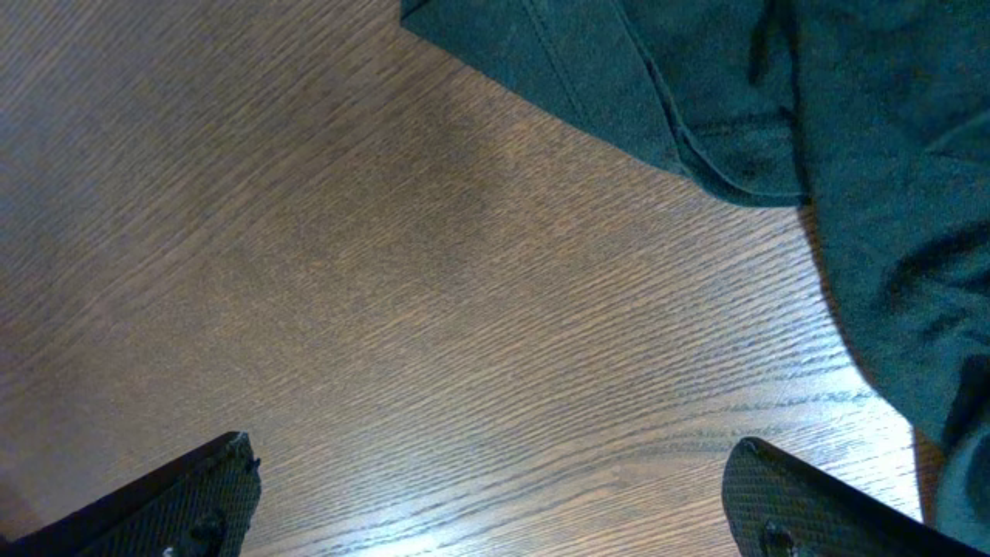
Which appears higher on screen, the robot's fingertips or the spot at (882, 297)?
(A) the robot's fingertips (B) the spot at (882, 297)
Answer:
B
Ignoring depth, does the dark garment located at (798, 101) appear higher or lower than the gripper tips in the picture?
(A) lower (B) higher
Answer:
B
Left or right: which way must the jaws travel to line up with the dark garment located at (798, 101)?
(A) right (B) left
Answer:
A
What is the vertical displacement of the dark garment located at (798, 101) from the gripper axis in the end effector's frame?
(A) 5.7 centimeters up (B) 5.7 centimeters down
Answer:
A
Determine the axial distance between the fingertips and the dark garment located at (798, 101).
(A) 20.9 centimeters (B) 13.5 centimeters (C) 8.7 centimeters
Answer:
C
